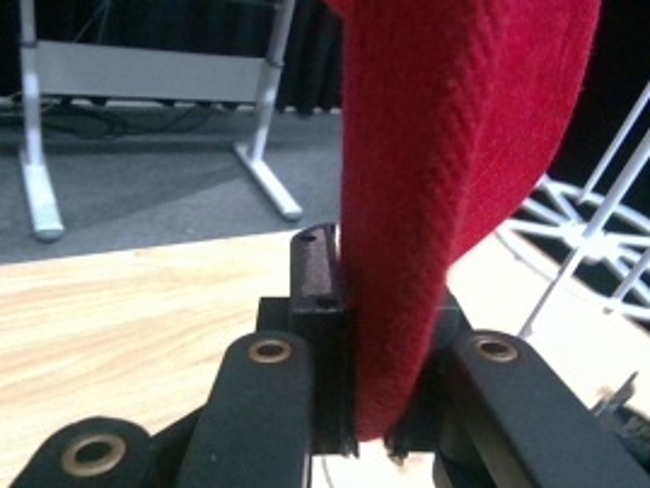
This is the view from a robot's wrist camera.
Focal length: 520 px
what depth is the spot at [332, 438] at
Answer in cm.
8.5 centimetres

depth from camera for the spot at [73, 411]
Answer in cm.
31.8 centimetres

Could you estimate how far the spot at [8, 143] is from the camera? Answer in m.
1.617 metres

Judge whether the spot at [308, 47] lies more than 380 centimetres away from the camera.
no

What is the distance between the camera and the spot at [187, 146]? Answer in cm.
191.1 centimetres

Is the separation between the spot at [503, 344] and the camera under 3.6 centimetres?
no

